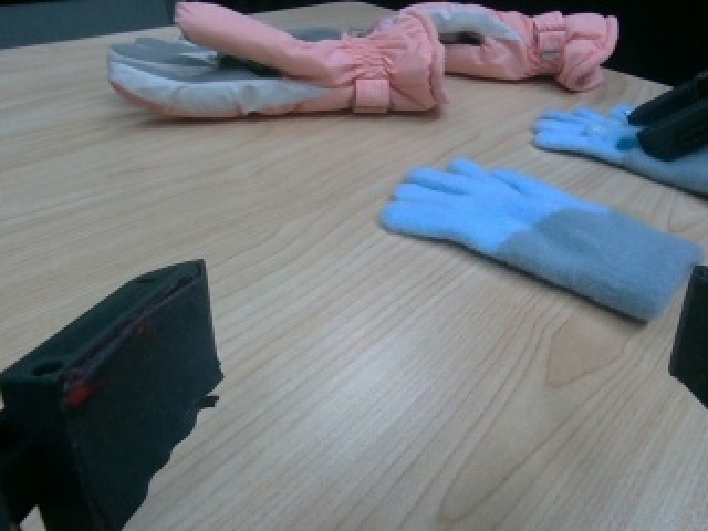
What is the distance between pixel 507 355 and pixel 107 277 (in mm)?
153

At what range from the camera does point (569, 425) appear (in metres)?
0.14

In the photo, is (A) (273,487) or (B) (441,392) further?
(B) (441,392)

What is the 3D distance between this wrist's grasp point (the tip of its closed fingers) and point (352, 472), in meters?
0.06

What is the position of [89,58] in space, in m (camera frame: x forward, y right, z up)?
(0.397, -0.207, 0.163)

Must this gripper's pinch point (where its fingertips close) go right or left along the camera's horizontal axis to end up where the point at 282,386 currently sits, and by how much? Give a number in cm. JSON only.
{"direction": "left", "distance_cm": 4.2}

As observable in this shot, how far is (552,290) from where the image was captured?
0.619 ft

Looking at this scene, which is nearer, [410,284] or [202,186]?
[410,284]

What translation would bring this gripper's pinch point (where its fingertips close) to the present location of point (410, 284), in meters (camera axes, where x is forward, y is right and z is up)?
(0.079, 0.003, 0.000)

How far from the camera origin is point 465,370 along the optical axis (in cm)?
15.8

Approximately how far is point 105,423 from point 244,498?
7.0cm

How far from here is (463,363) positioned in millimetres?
159

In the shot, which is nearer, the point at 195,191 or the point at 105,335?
the point at 105,335

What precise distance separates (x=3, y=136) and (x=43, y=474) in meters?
0.29

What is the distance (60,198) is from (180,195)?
0.174 ft

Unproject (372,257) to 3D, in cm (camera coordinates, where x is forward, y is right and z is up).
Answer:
(20.3, 0.8, 0.3)

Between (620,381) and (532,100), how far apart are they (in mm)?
264

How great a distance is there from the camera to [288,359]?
0.529ft

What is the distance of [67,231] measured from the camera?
21.6 centimetres

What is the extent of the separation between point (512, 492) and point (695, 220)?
0.623ft

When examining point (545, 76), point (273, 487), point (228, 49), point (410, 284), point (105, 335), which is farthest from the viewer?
point (545, 76)

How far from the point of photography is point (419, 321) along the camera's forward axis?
174 millimetres

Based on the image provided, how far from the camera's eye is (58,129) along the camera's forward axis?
0.964 ft

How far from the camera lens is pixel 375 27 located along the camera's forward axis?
34.5 centimetres

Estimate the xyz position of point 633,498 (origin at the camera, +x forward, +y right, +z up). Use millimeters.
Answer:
(123, 76, -63)

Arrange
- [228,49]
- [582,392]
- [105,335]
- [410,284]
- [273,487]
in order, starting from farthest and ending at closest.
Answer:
[228,49]
[410,284]
[582,392]
[273,487]
[105,335]

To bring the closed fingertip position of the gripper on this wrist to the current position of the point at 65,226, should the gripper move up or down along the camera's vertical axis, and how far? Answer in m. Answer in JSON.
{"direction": "up", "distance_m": 0.024}
